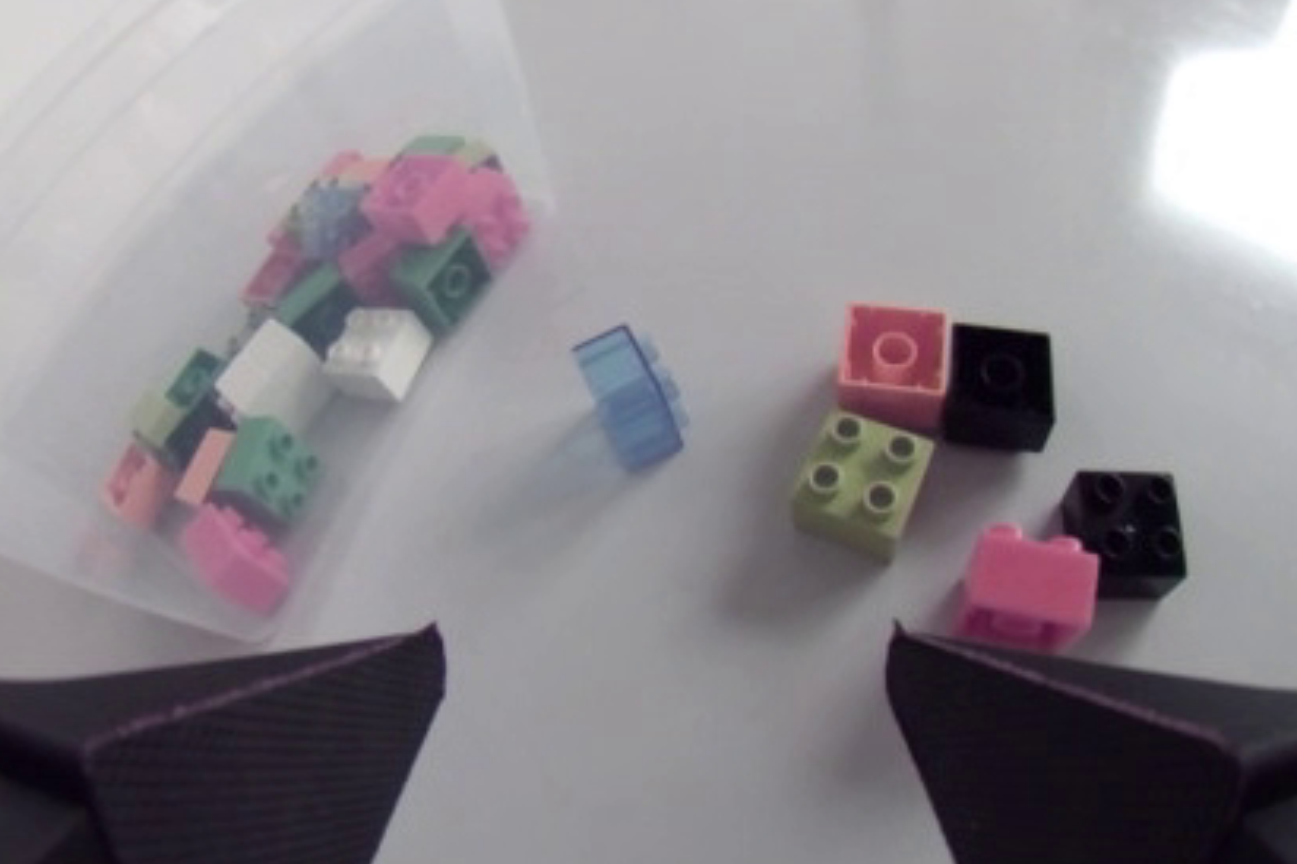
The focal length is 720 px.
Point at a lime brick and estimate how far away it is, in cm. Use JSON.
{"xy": [862, 476], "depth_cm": 19.0}
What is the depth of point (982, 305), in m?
0.230
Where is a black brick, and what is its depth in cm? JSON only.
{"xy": [1001, 387], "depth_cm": 19.0}
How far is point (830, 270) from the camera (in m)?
0.252
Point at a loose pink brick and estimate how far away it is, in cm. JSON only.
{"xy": [1029, 580], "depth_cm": 15.3}
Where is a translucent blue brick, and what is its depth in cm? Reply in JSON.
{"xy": [627, 397], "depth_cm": 20.8}
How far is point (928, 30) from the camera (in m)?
0.323
